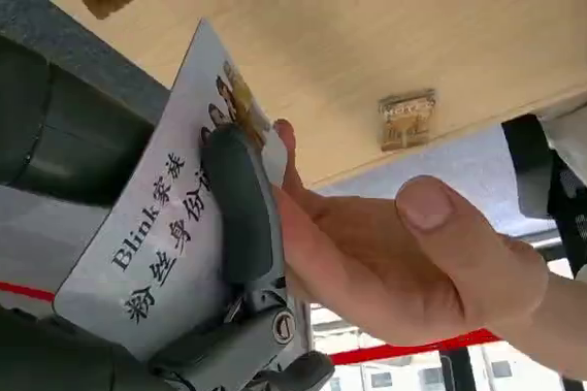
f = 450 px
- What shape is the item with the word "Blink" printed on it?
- It is a flat rectangle with rounded corners.
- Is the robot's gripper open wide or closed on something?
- Closed on a card
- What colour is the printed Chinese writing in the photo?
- Black
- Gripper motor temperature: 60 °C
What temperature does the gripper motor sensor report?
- 60 °C
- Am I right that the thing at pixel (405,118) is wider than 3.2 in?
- Nope
